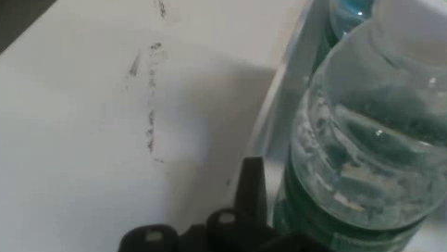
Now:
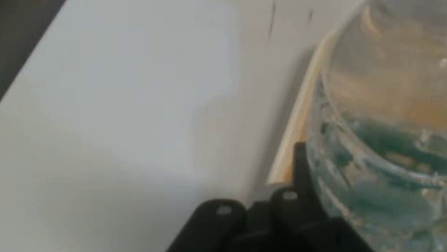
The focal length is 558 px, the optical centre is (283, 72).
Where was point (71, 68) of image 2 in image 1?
out of view
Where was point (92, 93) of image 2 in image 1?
out of view
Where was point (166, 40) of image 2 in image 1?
out of view
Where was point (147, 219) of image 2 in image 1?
out of view
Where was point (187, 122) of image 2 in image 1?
out of view
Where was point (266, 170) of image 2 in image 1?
out of view
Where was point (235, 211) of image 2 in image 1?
on the gripper
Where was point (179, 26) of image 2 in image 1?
out of view
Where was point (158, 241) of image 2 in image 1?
out of view
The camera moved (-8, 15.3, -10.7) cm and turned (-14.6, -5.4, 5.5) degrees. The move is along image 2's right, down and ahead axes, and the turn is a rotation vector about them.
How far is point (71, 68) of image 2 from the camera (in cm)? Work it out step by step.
Same point in image 1: out of view, so can't triangulate
Depth by eye ≈ 33.4 cm
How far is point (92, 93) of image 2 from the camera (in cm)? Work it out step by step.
Same point in image 1: out of view, so can't triangulate
Depth by eye ≈ 32.7 cm
